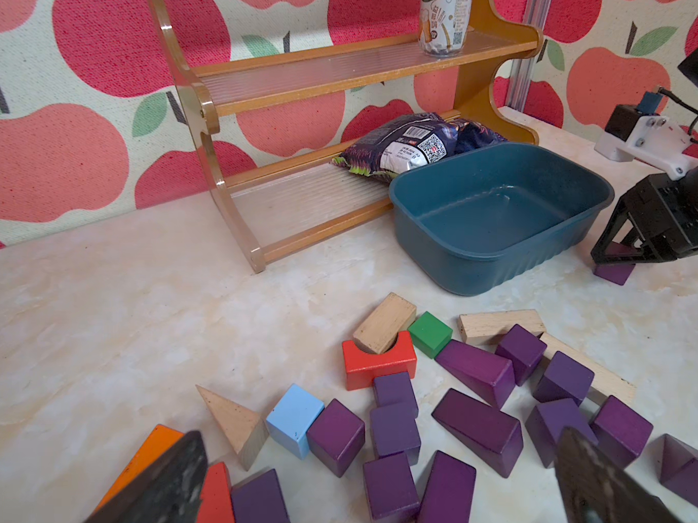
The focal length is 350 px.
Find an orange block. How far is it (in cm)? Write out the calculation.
Pixel: (366, 365)
Endpoints: (344, 366), (415, 353)
Size in the image = √((415 − 344)² + (366 − 353)²) = 72 px
Physical size ≈ 5.7 cm
Depth = focal length × physical size / size in the image = 350 × 5.7 / 72 = 27.7 cm
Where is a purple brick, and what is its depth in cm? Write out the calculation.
Pixel: (486, 429)
Endpoints: (467, 446), (496, 410)
Size in the image = √((496 − 467)² + (446 − 410)²) = 46 px
Physical size ≈ 3.2 cm
Depth = focal length × physical size / size in the image = 350 × 3.2 / 46 = 24.3 cm
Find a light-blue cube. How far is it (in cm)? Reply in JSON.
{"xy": [298, 408], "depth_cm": 24.4}
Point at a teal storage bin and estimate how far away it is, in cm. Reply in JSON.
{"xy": [496, 207], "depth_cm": 46.6}
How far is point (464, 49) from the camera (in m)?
0.47
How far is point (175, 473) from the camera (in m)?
0.08
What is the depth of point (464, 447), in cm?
25.3
